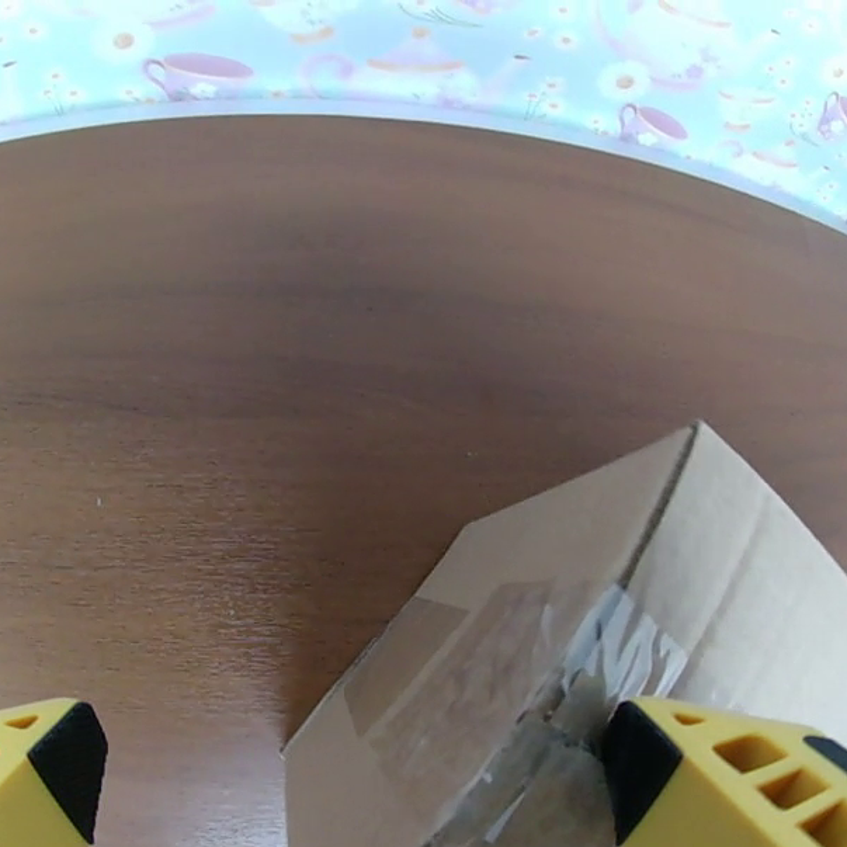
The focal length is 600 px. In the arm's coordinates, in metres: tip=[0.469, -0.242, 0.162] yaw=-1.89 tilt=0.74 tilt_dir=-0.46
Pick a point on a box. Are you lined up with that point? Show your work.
Box: pixel (726, 590)
Where the gripper would land if lowered vertically: (314, 649)
Offset right in the picture ≈ 0.067 m
Offset up in the picture ≈ 0.020 m
Picture right, in the arm's axes = (cos(yaw), sin(yaw)) = (cos(-1.89), sin(-1.89)) = (-0.314, -0.949)
Picture up, in the arm's axes = (-sin(yaw), cos(yaw)) = (0.949, -0.314)
Move = offset right × picture right + offset up × picture up = 0.067 × (-0.314, -0.949) + 0.020 × (0.949, -0.314) = (-0.002, -0.070) m
Target = tip + move = (0.469, -0.242) + (-0.002, -0.070) = (0.467, -0.312) m
Length of the move = √((-0.002)² + (-0.070)²) = 0.070 m
Lined up (within 0.02 m)? 0.070 ≥ 0.02, so no
